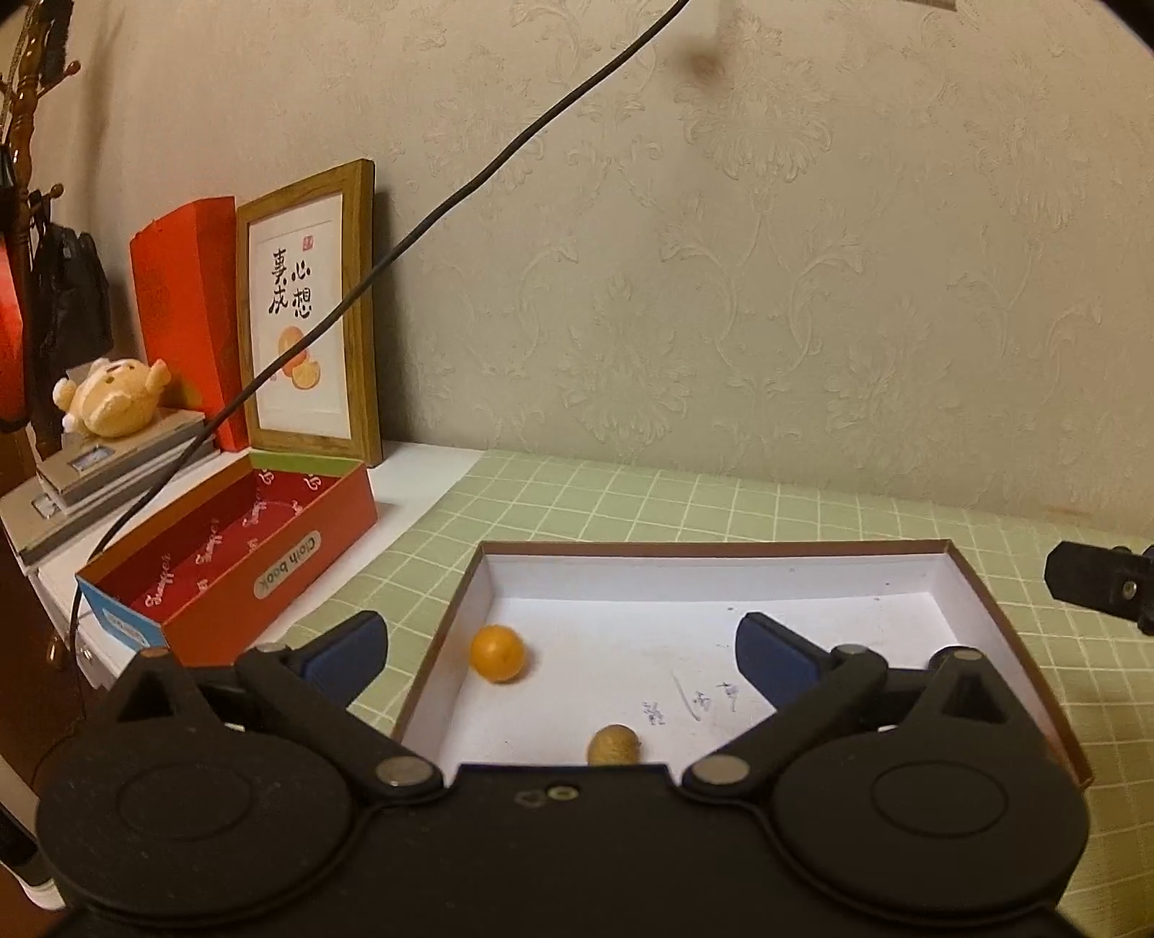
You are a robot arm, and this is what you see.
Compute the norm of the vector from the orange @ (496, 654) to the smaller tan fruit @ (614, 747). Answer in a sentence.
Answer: A straight line from the orange @ (496, 654) to the smaller tan fruit @ (614, 747) would be 9.0 cm long.
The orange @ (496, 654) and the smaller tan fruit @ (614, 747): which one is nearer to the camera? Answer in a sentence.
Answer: Looking at the orange @ (496, 654) and the smaller tan fruit @ (614, 747), the camera sits closer to the smaller tan fruit.
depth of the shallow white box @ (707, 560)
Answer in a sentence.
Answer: The shallow white box @ (707, 560) has a depth from the camera of 33.2 cm.
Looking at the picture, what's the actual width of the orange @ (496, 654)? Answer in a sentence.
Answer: From the image, the width of the orange @ (496, 654) is estimated at 3.5 cm.
